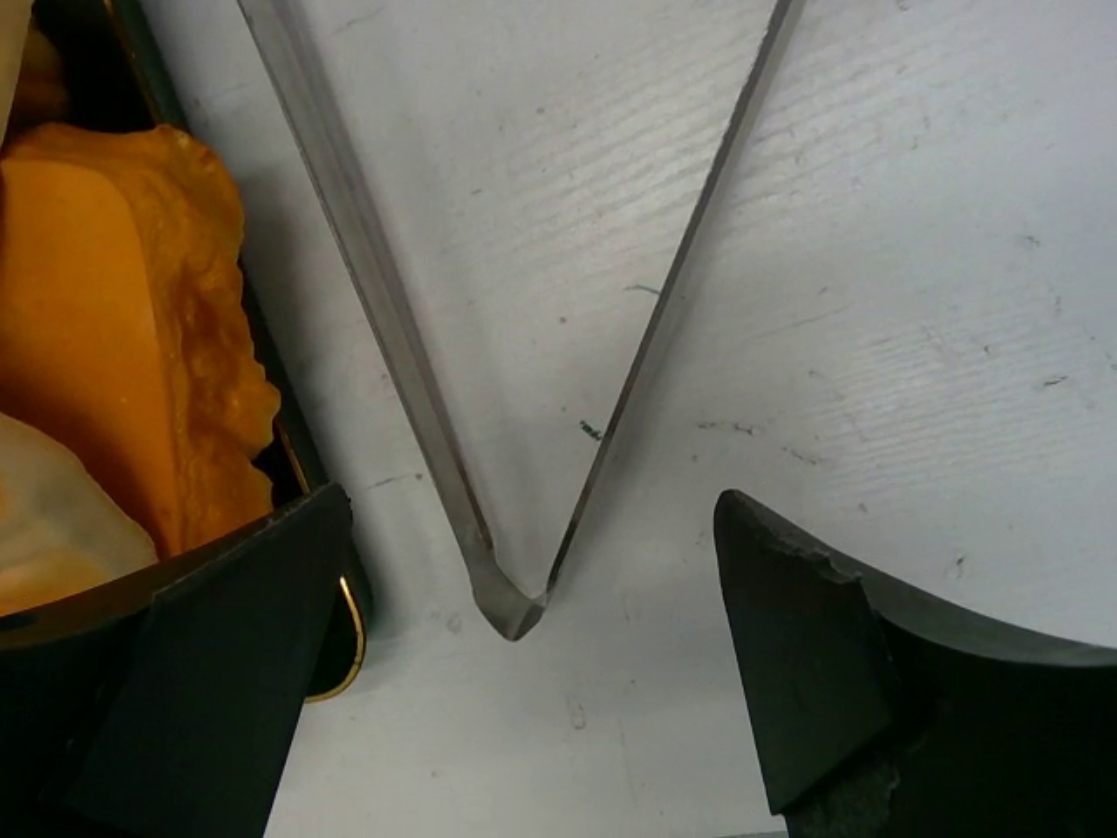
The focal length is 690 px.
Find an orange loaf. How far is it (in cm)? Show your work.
Pixel: (126, 341)
Edge pixels: (139, 133), (139, 522)
Apparent size = 522 − 133 = 389 px
Real size ≈ 10.0 cm
Distance = focal length × real size / apparent size = 690 × 10.0 / 389 = 17.7 cm
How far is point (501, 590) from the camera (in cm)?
23.3
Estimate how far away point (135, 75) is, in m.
0.193
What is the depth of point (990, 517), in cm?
18.8
